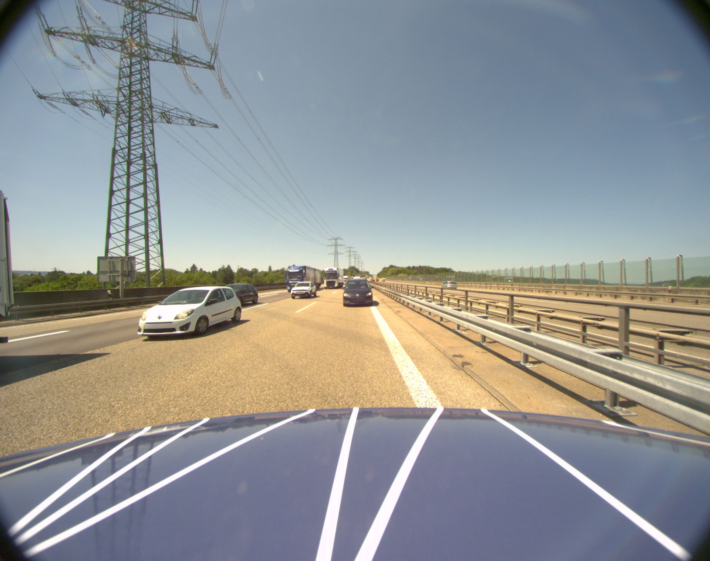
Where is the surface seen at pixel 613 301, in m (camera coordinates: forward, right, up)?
(20.49, 21.15, -1.52)

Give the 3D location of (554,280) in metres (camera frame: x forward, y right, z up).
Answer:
(30.66, 24.30, 0.35)

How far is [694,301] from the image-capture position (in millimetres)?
17813

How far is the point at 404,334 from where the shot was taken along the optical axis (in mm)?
7327

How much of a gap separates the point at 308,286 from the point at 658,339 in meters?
22.3

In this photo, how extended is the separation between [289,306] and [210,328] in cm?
891

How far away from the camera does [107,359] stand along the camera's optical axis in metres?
5.85

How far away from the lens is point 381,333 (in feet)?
25.1

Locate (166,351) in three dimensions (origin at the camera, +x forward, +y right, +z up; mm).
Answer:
(6413, -4884, -1741)

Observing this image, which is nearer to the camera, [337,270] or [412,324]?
[412,324]

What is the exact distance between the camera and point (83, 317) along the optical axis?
13.5 metres

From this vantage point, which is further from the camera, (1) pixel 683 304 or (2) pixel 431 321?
(1) pixel 683 304

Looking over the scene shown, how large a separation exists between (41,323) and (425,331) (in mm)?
17336

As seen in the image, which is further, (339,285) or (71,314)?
(339,285)

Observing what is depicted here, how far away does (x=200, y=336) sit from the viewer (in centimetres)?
759

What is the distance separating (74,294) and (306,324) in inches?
602

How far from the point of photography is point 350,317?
1120cm

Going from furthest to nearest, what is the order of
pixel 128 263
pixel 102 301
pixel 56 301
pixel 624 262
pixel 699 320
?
pixel 624 262 → pixel 128 263 → pixel 102 301 → pixel 56 301 → pixel 699 320

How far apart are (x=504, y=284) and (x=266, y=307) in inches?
1534

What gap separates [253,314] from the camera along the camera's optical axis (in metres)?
13.3

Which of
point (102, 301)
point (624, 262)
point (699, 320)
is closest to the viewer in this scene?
point (699, 320)

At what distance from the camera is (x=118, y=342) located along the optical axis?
302 inches

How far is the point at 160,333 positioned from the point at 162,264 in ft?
179
